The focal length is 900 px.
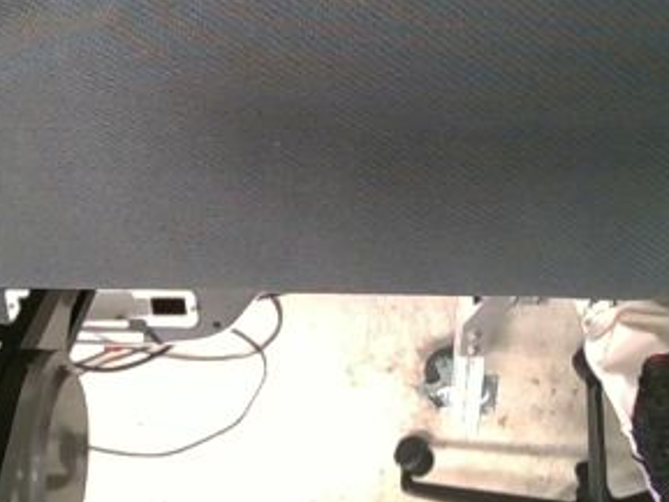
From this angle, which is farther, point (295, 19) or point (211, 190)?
point (211, 190)

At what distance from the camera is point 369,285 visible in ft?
0.585

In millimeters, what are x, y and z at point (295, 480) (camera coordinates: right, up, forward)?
(-78, -424, 1699)

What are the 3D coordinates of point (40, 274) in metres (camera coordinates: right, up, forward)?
(-0.059, -0.005, 0.175)

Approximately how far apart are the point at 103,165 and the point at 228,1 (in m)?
0.040

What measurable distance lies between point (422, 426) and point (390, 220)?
1473 mm

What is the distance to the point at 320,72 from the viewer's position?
0.147 m

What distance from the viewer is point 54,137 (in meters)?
0.153

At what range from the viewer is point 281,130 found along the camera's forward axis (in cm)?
15.4

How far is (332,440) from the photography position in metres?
1.627

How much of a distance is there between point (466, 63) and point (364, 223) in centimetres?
3.7

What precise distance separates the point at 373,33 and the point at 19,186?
71 millimetres

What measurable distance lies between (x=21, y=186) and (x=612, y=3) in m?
0.106

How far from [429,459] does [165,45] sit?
157.1 centimetres

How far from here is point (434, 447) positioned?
5.388ft

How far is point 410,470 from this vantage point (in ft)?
5.432

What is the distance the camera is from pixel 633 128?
0.515 feet

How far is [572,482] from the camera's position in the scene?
1710 millimetres

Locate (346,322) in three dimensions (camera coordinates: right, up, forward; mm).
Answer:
(14, -111, 1430)

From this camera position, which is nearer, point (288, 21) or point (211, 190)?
point (288, 21)
